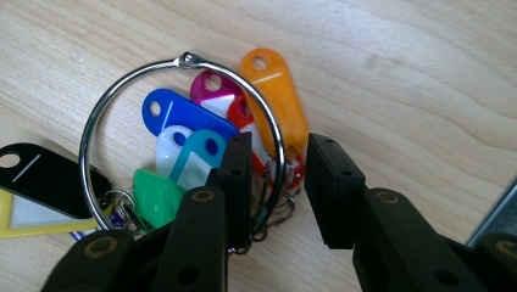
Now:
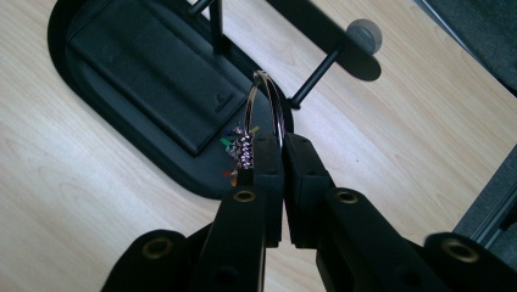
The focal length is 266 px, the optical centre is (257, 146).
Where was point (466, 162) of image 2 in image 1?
out of view
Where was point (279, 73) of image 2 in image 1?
out of view
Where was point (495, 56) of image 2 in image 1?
out of view
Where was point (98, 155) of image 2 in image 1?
out of view
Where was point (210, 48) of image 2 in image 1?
out of view
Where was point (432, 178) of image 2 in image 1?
out of view
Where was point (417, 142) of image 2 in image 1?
out of view
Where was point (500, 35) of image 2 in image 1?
out of view
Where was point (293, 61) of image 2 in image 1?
out of view
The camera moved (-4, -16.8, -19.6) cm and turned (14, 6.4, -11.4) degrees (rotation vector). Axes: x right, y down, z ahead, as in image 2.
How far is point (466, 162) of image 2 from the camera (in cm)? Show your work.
In image 1: out of view, so can't triangulate
Depth by eye ≈ 34.5 cm
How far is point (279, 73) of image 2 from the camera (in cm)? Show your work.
In image 1: out of view, so can't triangulate
Depth by eye ≈ 32.2 cm
